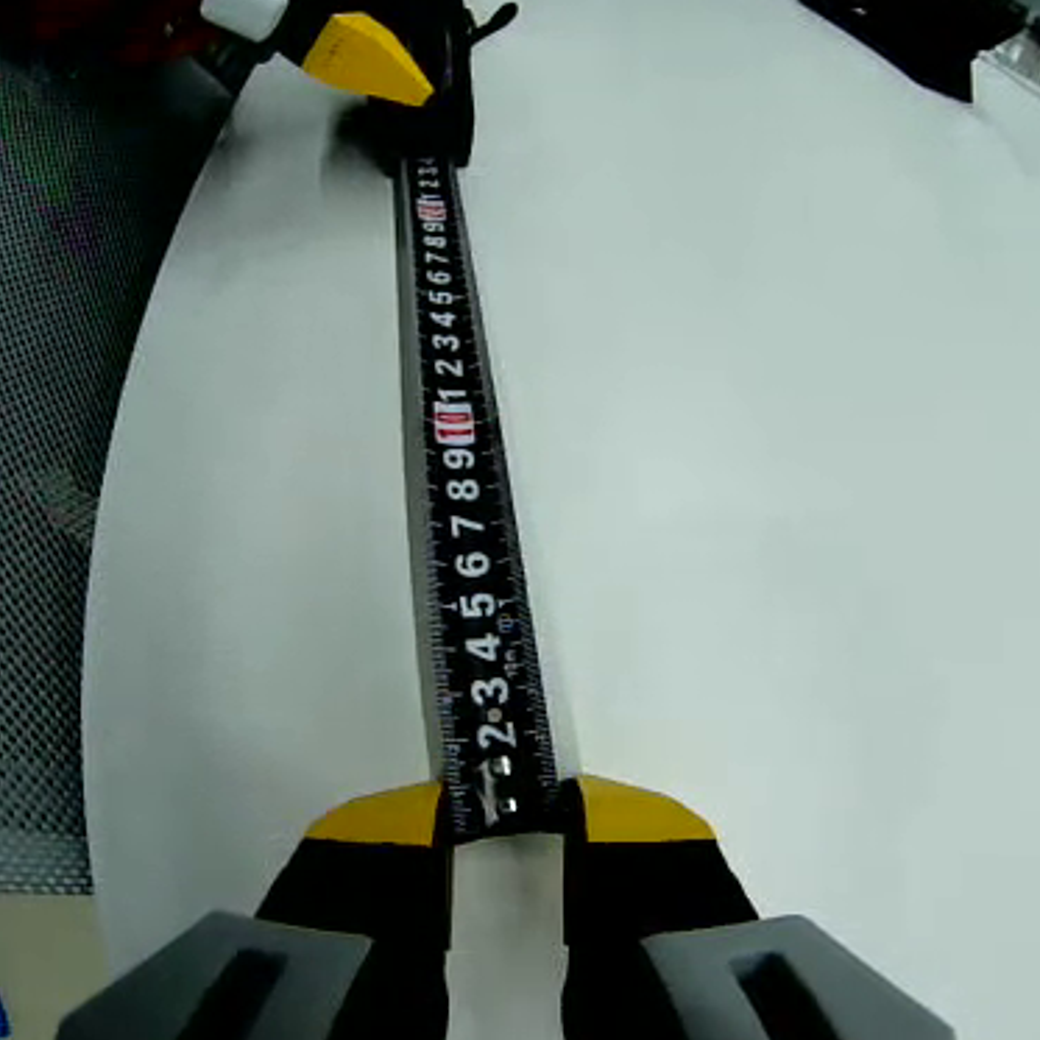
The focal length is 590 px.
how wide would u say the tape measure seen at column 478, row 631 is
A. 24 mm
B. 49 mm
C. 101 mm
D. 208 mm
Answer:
A.
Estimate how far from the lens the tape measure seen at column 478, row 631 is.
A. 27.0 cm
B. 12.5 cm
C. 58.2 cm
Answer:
B.
